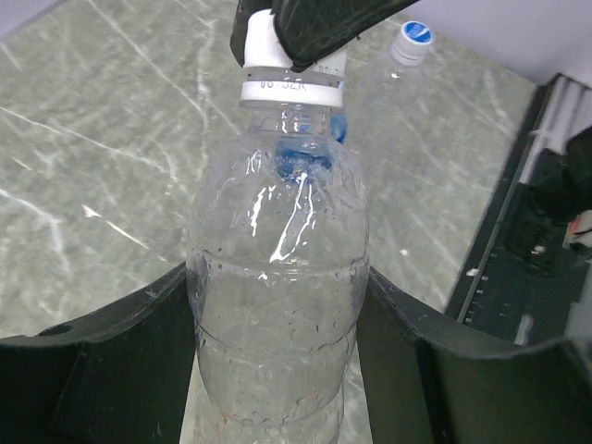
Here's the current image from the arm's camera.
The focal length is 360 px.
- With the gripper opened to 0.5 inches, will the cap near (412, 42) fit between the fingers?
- no
